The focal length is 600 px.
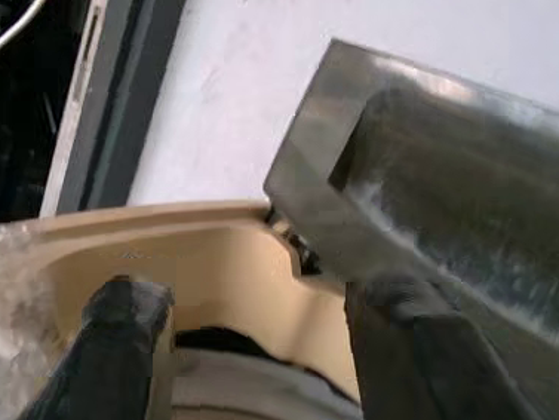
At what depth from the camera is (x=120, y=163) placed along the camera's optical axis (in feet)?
2.66

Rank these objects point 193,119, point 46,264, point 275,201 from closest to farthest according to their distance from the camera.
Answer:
point 46,264, point 275,201, point 193,119

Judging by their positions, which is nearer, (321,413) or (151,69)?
(321,413)

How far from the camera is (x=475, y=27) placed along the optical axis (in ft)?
1.89

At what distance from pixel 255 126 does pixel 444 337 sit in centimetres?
63.5

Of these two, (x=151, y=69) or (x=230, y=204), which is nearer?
(x=230, y=204)

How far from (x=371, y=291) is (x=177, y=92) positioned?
0.73 meters

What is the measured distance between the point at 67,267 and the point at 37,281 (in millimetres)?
51

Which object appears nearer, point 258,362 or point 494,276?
point 494,276

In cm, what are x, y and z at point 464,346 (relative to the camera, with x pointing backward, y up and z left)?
(-7.1, -1.6, -2.1)

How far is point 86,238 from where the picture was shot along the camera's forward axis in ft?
1.17

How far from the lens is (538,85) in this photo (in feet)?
1.78

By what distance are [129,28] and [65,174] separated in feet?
0.74

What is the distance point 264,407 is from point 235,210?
15.0cm

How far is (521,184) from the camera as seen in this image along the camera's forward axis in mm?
363

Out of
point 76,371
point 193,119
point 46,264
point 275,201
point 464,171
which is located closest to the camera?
point 76,371

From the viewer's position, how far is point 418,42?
1.976ft

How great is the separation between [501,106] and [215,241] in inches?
8.30

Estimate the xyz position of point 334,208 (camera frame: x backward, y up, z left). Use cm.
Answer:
(-43.0, 0.1, -3.8)

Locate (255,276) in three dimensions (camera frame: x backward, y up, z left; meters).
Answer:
(-0.451, -0.050, 0.018)

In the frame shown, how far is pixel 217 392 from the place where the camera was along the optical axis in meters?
0.42

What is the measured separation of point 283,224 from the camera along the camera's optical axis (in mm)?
464

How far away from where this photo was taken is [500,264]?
1.190 ft
